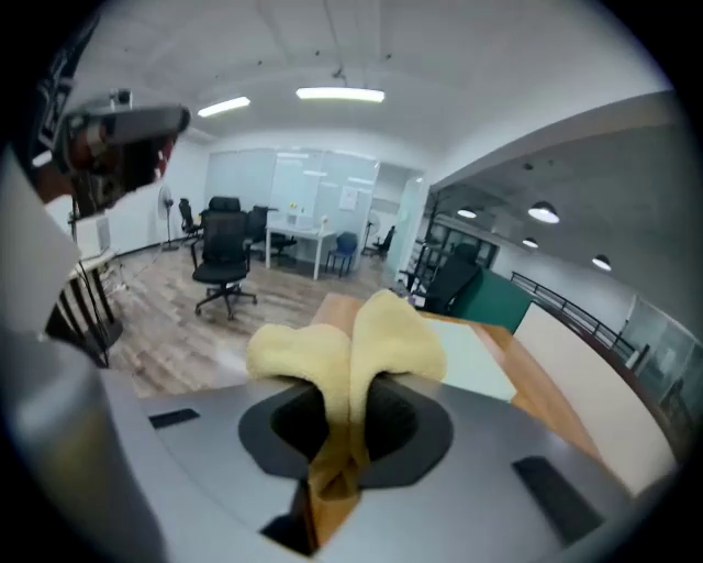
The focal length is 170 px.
[INFO] camera-nearest of the spot at pixel <464, 255> and the spot at pixel <404, 254>: the spot at pixel <464, 255>
[INFO] depth of the spot at pixel <220, 327>: 4 ft
[INFO] the spot at pixel <312, 282> distance from viewpoint: 8 ft
[INFO] the spot at pixel <332, 210> distance from lens: 10 ft
